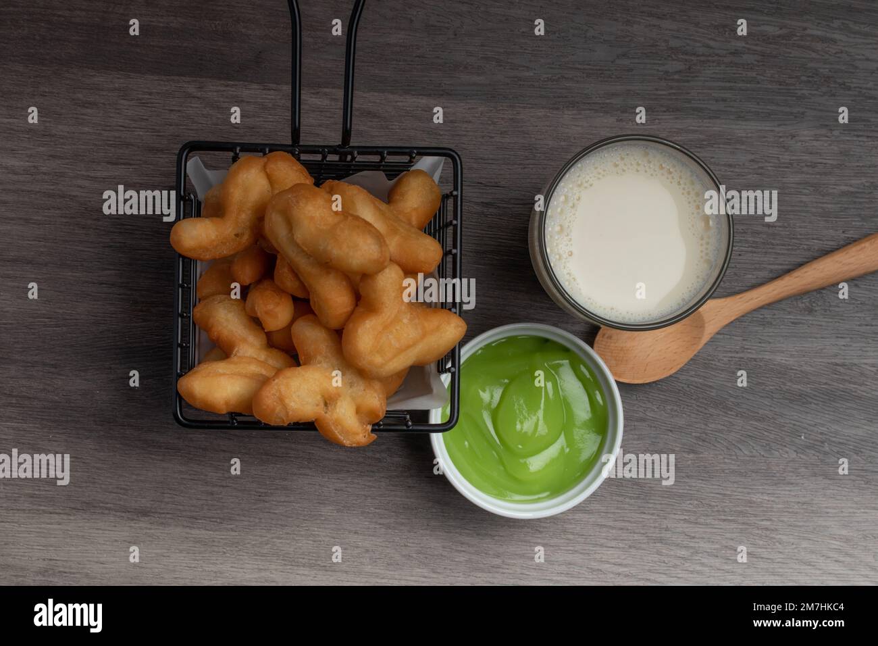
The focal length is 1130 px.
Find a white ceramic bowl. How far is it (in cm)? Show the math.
Pixel: (604, 448)
Endpoints: (508, 517), (574, 338)
Span in pixels = sqrt((574 - 508)^2 + (517 - 338)^2) = 191 px
Physical span ≈ 8.9 cm
Distance = focal length * physical span / span in pixels = 1130 * 8.9 / 191 = 52.7 cm
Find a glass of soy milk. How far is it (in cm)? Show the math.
Pixel: (629, 234)
Endpoints: (535, 269), (717, 193)
Span in pixels = sqrt((717 - 535)^2 + (269 - 193)^2) = 197 px
Physical span ≈ 8.6 cm
Distance = focal length * physical span / span in pixels = 1130 * 8.6 / 197 = 49.3 cm
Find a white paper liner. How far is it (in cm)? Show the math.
Pixel: (379, 186)
Endpoints: (195, 157), (446, 401)
Span in pixels = sqrt((446 - 195)^2 + (401 - 157)^2) = 350 px
Physical span ≈ 15.0 cm
Distance = focal length * physical span / span in pixels = 1130 * 15.0 / 350 = 48.4 cm
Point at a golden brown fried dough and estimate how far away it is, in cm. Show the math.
Pixel: (237, 207)
Endpoints: (183, 254), (292, 157)
Span in pixels = sqrt((292 - 183)^2 + (254 - 157)^2) = 146 px
Physical span ≈ 5.8 cm
Distance = focal length * physical span / span in pixels = 1130 * 5.8 / 146 = 44.9 cm
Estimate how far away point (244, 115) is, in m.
0.54
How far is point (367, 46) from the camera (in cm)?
54.9
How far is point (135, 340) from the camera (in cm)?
53.7
